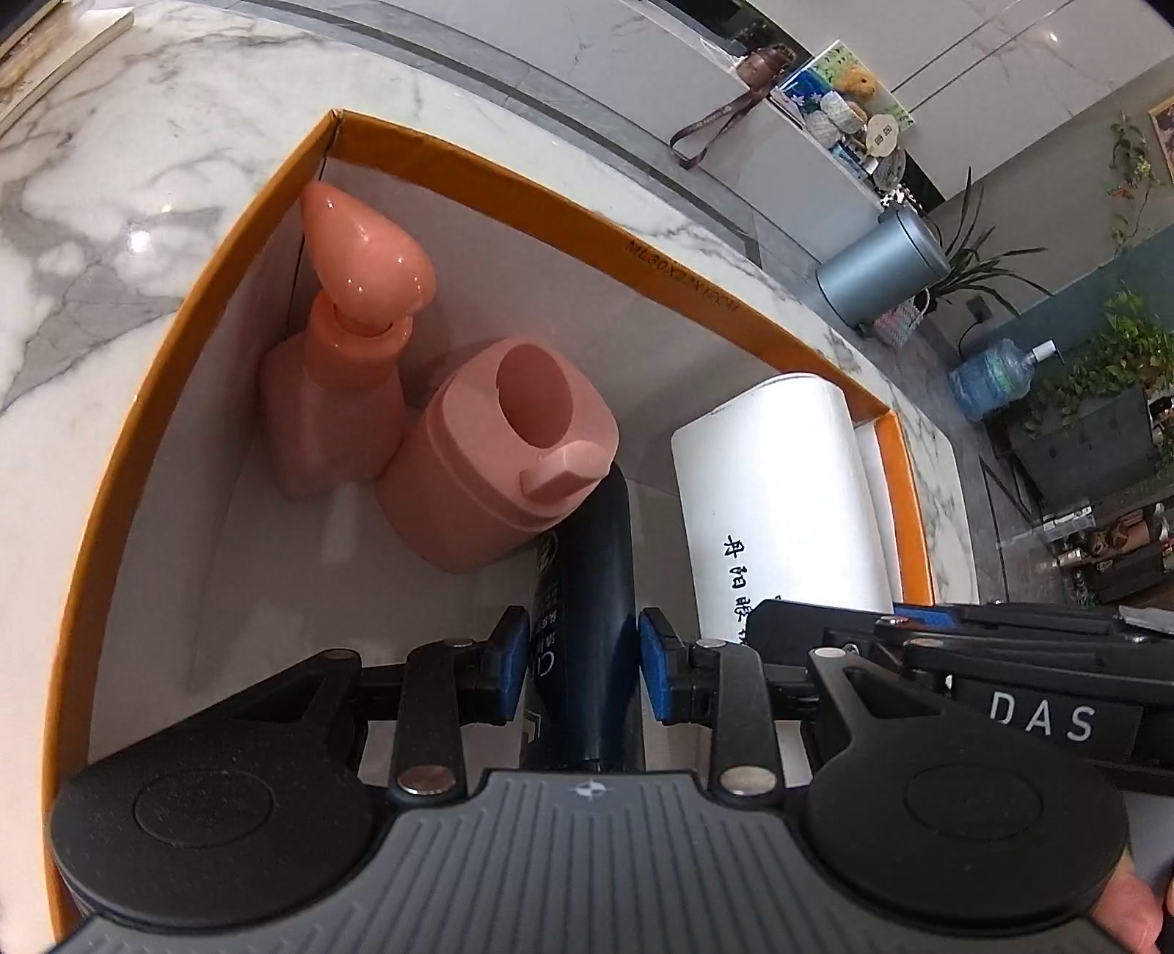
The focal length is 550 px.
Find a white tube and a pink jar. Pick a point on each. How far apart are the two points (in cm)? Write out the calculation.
White tube: pixel (777, 505), depth ≈ 15.5 cm
Pink jar: pixel (507, 456), depth ≈ 13.8 cm
Offset in the image plane ≈ 7.8 cm
Depth offset = 15.5 - 13.8 = 1.7 cm
Distance = √(offset in the image plane² + depth offset²) = √(7.8² + 1.7²) = 8.0 cm
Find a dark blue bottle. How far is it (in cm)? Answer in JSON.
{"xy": [591, 601], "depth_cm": 13.5}
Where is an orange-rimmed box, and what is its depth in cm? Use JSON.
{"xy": [513, 183], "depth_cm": 11.0}
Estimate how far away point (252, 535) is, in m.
0.14
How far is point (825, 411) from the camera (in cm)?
15.7
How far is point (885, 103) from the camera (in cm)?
121.6
